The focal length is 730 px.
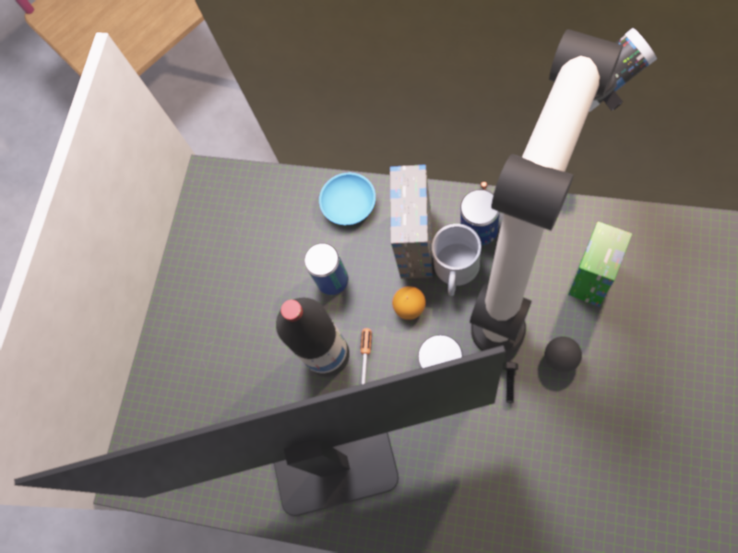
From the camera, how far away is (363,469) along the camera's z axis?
1.329 metres

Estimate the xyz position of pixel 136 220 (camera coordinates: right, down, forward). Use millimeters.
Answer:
(-449, -108, 1407)

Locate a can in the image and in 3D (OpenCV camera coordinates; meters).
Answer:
(327, 268), at (-0.077, -0.014, 1.345)

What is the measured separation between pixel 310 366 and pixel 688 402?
2.232 feet

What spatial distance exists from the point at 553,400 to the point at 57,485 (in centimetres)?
83.8

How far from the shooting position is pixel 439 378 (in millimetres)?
898

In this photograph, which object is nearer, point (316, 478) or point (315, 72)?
point (316, 478)

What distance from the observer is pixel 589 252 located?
1.255 metres

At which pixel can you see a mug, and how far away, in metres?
(456,253), 1.447 metres

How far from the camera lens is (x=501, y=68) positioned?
1.608 metres

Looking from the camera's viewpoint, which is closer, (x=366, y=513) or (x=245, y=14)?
(x=366, y=513)

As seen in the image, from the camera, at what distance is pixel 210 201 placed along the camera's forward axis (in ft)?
5.125

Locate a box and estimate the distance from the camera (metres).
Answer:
[600, 264], 1.247 metres

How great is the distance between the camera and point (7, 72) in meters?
2.581

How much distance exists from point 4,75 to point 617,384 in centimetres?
232.9

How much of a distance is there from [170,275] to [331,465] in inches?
22.09

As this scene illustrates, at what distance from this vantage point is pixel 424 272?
1412 mm

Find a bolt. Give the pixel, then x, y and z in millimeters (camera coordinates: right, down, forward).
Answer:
(510,380), at (259, 190, 1337)

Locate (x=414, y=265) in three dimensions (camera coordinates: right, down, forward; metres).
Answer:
(0.086, -0.020, 1.378)

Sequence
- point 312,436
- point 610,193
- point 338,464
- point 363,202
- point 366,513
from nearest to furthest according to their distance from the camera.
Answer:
point 312,436
point 338,464
point 366,513
point 363,202
point 610,193

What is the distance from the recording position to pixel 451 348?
135.5cm
